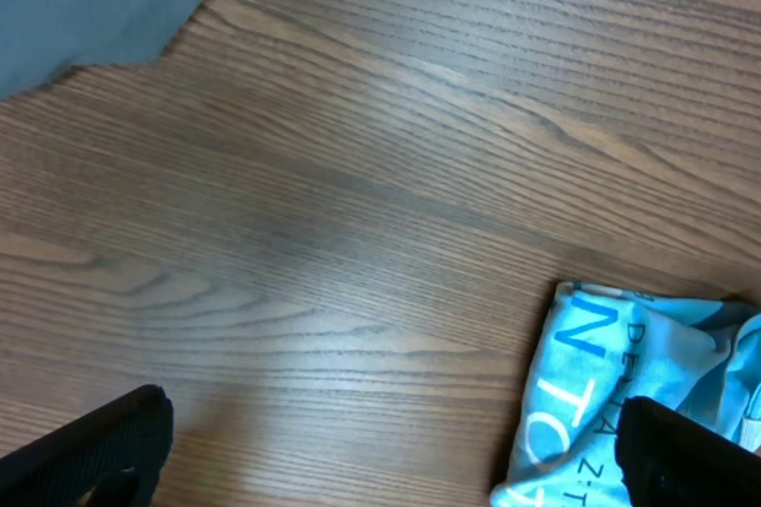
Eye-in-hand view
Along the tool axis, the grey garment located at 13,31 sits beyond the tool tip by 0.131 m.
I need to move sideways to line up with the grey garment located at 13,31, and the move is 0.150 m to the left.
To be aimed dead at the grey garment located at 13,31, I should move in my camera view up.
